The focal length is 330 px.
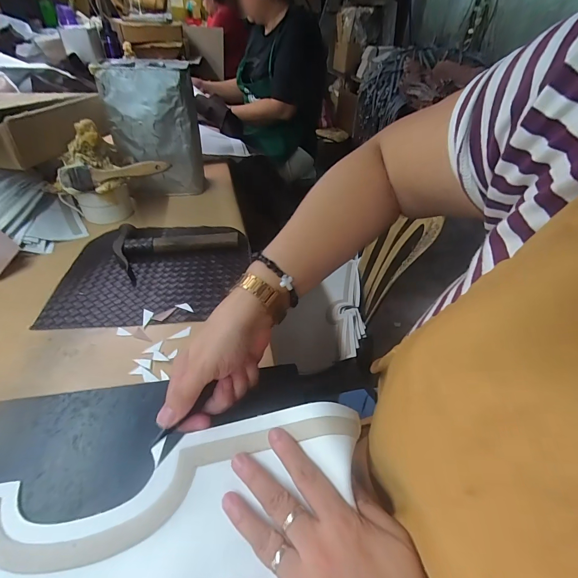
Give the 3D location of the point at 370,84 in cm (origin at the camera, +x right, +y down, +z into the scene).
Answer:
(50.8, -127.2, 204.4)

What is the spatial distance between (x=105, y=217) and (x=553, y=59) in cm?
62.3

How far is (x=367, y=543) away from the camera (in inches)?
7.92

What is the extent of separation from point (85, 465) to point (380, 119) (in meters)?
2.414

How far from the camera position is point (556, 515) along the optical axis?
129 mm

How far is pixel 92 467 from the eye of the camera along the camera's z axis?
0.878 ft

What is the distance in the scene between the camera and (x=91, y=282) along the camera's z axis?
468mm

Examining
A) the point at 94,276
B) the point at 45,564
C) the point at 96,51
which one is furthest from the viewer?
the point at 96,51

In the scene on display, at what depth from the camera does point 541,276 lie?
0.139 metres

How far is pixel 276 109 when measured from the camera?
106.5 cm

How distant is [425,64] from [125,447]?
2232 mm

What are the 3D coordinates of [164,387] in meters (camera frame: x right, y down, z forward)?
(-0.122, 0.096, 0.323)

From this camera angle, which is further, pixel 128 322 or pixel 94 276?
pixel 94 276

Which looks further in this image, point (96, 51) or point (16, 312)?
point (96, 51)

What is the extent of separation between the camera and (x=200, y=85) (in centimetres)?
124.7

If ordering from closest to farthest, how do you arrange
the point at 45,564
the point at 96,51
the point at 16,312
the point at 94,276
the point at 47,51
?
the point at 45,564 → the point at 16,312 → the point at 94,276 → the point at 96,51 → the point at 47,51

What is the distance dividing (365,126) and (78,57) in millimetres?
1935

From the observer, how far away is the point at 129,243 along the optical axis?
513 mm

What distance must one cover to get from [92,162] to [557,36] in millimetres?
591

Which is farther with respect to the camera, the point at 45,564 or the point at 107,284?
the point at 107,284

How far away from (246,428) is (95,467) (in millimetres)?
126

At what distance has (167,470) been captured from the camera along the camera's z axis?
0.829ft

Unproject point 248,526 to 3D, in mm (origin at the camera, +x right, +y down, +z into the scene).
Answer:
(-28, 164, 227)
